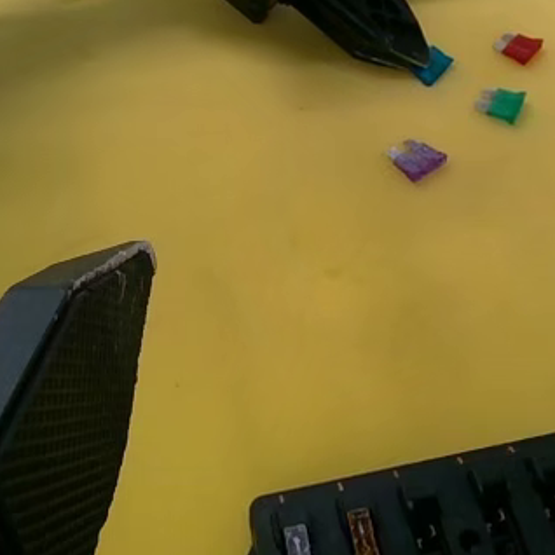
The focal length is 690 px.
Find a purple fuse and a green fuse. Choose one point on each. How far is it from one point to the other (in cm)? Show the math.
Purple fuse: pixel (416, 157), depth: about 27.1 cm
Green fuse: pixel (496, 102), depth: about 29.7 cm
Gap across the image: about 4.6 cm
Depth gap = 29.7 - 27.1 = 2.6 cm
Total distance = sqrt(gap across the image^2 + depth gap^2) = sqrt(4.6^2 + 2.6^2) = 5.3 cm
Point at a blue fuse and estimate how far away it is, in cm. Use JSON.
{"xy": [438, 61], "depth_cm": 31.5}
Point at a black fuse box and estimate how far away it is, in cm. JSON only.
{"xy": [536, 529], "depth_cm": 15.8}
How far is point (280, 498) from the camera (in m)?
0.161
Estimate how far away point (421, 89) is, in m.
0.304
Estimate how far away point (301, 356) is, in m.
0.209
